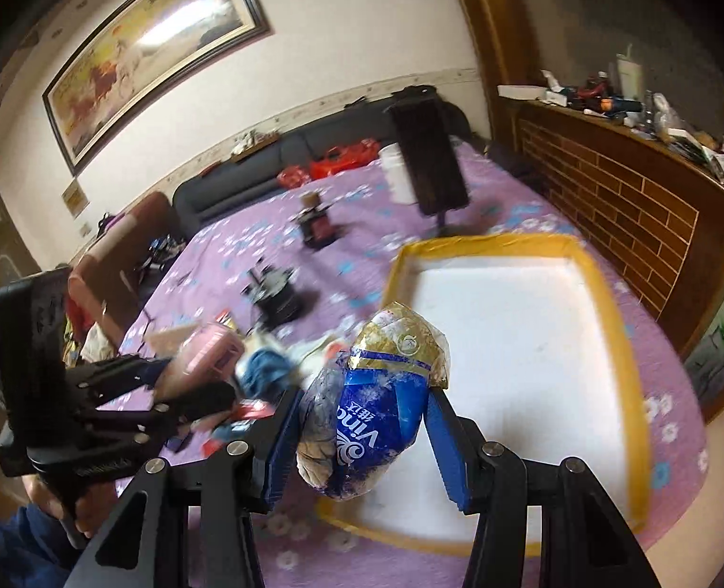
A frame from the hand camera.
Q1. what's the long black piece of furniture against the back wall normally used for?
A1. It's a sofa, used for sitting on.

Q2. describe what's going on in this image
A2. A black gripper is holding a crumpled blue and gold plastic package above a table with a purple floral cloth, a yellow-edged white board and assorted clutter, with another gripper at the left and a black sofa behind.

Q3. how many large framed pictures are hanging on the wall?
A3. just one

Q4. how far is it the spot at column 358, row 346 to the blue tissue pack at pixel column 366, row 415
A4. 2.8 centimetres

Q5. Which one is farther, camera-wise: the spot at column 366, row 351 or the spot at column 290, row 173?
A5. the spot at column 290, row 173

